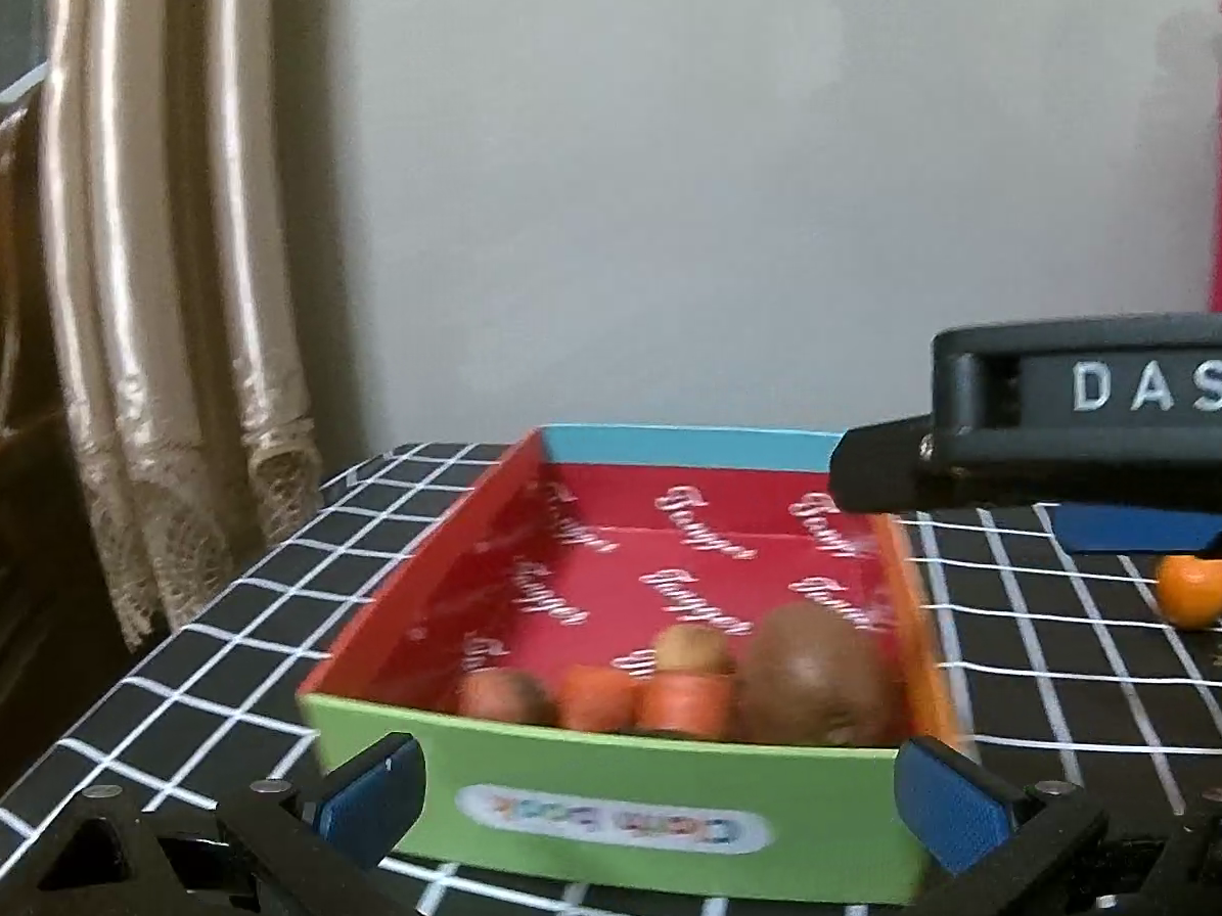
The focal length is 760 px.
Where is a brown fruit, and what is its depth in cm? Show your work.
Position in the image: (813, 681)
Endpoints: (737, 674), (890, 674)
Apparent size = 890 - 737 = 153 px
Physical size ≈ 4.7 cm
Depth = focal length * physical size / apparent size = 760 * 4.7 / 153 = 23.3 cm
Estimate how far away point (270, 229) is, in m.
0.491
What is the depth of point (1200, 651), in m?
0.288
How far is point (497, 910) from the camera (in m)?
0.194
